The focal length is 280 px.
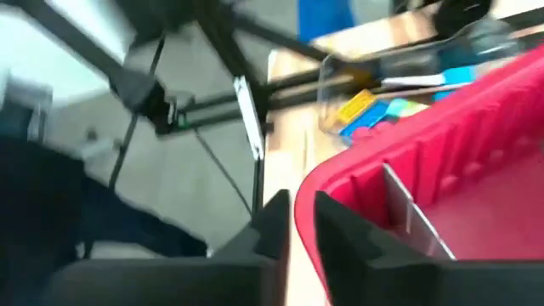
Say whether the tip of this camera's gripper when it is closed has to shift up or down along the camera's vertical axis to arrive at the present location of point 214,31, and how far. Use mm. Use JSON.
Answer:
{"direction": "up", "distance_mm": 203}

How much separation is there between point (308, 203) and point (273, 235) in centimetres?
12.5

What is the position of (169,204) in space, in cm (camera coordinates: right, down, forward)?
(-59.7, 28.3, 153.0)

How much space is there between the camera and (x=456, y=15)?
40.1 centimetres

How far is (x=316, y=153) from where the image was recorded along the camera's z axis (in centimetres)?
49.4

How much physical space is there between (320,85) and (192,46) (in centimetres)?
211.4

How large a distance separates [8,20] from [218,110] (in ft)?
7.56

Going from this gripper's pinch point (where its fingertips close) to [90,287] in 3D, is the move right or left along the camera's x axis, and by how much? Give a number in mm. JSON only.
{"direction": "left", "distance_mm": 35}

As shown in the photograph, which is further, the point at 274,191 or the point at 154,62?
the point at 154,62

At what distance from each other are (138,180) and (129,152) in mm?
281

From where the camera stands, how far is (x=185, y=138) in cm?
177.2

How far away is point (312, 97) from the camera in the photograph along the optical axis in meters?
0.55

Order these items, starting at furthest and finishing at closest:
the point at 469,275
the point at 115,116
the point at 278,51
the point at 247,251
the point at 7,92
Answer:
the point at 115,116 > the point at 7,92 > the point at 278,51 > the point at 247,251 > the point at 469,275

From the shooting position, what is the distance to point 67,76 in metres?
2.32

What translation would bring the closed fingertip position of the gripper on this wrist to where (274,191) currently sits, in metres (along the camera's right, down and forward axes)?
(-0.016, 0.048, 0.375)

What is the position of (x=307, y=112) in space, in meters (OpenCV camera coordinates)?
(0.060, -0.081, 0.548)

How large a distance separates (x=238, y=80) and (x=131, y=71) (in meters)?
0.24

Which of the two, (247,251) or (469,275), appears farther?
(247,251)

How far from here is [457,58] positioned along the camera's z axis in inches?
18.10

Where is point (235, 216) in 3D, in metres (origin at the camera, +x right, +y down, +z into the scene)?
(-0.203, 0.310, 1.364)

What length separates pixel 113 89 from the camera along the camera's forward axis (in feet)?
1.82

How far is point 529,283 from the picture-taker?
0.118 ft

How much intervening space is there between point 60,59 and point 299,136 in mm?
2551

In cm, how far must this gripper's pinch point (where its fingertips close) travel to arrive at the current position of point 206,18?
37.4

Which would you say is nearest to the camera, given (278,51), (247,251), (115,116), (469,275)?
(469,275)

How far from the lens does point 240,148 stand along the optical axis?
1588mm

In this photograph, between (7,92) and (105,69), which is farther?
(7,92)
